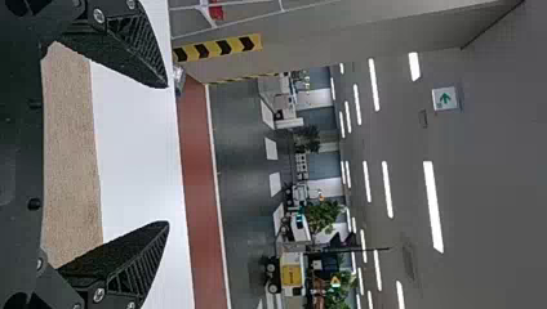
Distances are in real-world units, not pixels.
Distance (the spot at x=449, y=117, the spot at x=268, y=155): 461 centimeters
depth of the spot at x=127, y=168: 46 centimeters
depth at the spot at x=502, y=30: 219 centimeters
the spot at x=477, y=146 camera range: 270 centimeters
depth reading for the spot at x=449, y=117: 318 centimeters
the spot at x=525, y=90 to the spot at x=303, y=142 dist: 1020 centimeters
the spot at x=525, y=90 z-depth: 203 centimeters
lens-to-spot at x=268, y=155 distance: 721 centimeters
